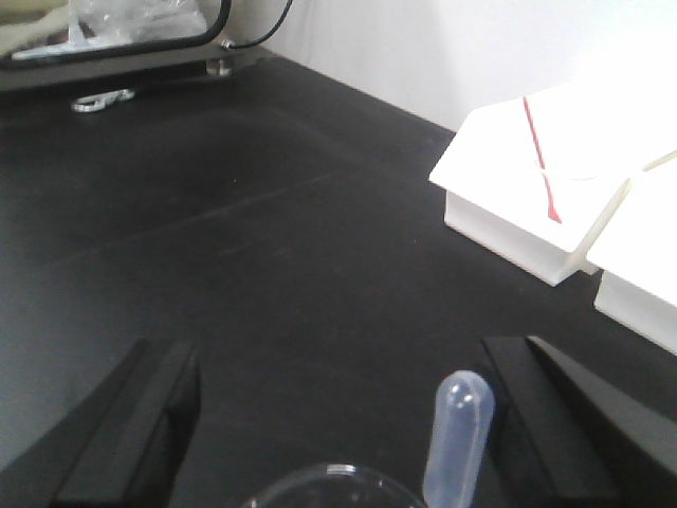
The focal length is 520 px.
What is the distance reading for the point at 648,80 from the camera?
548 mm

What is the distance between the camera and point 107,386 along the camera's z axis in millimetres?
92

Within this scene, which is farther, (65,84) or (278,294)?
(65,84)

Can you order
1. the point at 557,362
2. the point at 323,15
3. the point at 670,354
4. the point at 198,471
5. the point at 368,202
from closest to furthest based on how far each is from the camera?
1. the point at 557,362
2. the point at 198,471
3. the point at 670,354
4. the point at 368,202
5. the point at 323,15

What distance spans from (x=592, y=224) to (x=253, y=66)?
30.01 inches

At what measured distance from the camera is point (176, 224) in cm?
52.3

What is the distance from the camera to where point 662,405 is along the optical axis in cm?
36.1

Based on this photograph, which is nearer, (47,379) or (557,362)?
(557,362)

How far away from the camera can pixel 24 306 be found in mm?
413

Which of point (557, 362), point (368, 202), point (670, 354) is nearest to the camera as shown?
point (557, 362)

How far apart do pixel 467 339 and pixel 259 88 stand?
25.04 inches

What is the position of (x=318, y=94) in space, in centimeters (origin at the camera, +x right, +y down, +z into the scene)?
(-3.4, -24.3, 88.1)

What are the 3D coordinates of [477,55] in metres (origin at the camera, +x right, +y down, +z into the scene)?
(0.185, -0.245, 0.700)

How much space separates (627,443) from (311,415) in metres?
0.287

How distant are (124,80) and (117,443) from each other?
846 millimetres

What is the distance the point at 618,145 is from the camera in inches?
22.83

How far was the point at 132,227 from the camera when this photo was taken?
0.516 meters

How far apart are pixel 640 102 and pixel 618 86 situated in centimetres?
3.0

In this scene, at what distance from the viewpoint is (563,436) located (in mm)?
82

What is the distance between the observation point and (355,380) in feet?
1.200

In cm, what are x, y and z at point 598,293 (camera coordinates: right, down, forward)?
(21.4, 4.6, 43.4)

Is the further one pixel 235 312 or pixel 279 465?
pixel 235 312

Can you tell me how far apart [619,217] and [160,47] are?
0.713 meters
